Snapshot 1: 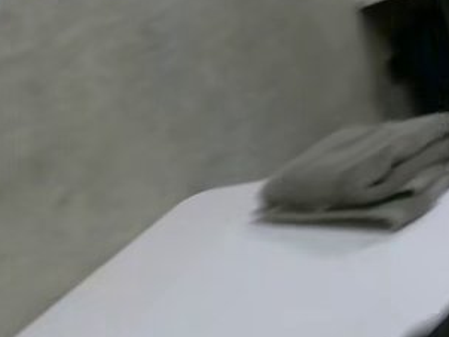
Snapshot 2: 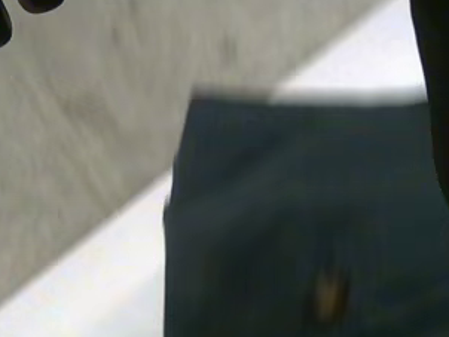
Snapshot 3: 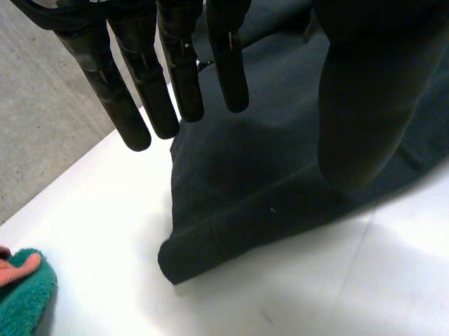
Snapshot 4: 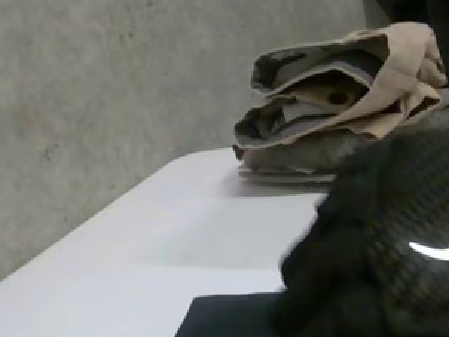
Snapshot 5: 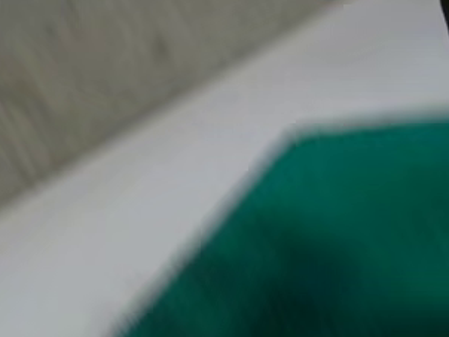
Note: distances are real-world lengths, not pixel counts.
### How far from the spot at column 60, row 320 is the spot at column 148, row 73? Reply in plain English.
Measured point to point, the spot at column 148, row 73 and the spot at column 60, row 320 are 0.429 meters apart.

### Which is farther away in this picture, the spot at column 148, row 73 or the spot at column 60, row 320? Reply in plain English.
Between the spot at column 148, row 73 and the spot at column 60, row 320, the object deeper in the scene is the spot at column 148, row 73.

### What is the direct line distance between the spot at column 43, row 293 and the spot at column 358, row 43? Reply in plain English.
The segment joining the spot at column 43, row 293 and the spot at column 358, row 43 has a length of 0.386 meters.

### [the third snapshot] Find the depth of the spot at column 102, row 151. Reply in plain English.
Seen from the camera, the spot at column 102, row 151 lies at a depth of 0.483 meters.

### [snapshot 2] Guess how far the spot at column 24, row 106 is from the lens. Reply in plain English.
In camera coordinates, the spot at column 24, row 106 has a depth of 0.541 meters.

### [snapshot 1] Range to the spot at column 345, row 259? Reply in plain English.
Seen from the camera, the spot at column 345, row 259 lies at a depth of 0.546 meters.

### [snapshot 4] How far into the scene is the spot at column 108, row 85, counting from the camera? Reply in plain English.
The depth of the spot at column 108, row 85 is 0.850 meters.

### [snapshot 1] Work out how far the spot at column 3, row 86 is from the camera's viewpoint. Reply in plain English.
The spot at column 3, row 86 lies at roughly 0.719 meters from the camera.

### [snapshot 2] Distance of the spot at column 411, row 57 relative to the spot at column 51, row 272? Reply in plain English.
The estimated distance from the spot at column 411, row 57 to the spot at column 51, row 272 is 0.392 meters.

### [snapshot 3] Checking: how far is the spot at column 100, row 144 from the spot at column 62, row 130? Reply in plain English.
The direct distance between the spot at column 100, row 144 and the spot at column 62, row 130 works out to 0.070 meters.

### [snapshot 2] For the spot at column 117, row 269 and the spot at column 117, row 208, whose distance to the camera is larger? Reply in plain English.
Of the spot at column 117, row 269 and the spot at column 117, row 208, the one farther from the camera is the spot at column 117, row 208.

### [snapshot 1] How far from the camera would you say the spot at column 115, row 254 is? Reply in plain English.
Relative to the camera, the spot at column 115, row 254 sits at a depth of 0.825 meters.

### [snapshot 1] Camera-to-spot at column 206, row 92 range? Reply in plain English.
In camera coordinates, the spot at column 206, row 92 has a depth of 1.054 meters.

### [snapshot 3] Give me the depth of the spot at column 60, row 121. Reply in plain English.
The distance from the camera to the spot at column 60, row 121 is 0.514 meters.

